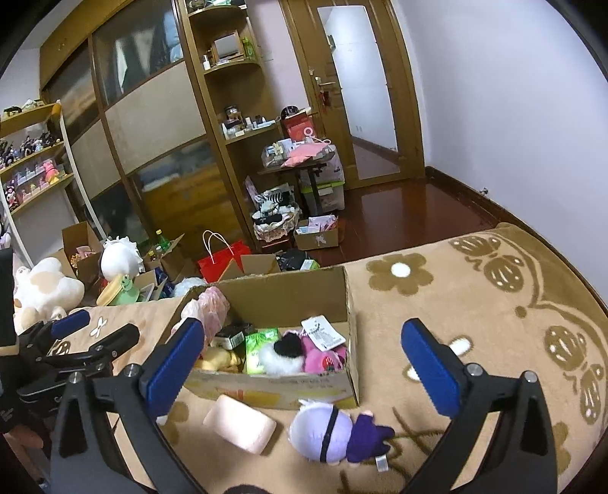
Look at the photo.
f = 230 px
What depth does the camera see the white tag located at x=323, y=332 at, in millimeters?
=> Maybe 291 mm.
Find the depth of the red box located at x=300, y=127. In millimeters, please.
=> 1489 mm or so.
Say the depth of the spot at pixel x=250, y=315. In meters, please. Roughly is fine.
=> 0.36 m from the camera.
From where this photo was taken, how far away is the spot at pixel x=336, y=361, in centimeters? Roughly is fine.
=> Depth: 25 cm.
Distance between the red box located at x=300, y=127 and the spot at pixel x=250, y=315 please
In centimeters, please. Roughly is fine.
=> They're about 150 cm apart.
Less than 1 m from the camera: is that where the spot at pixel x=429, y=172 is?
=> No
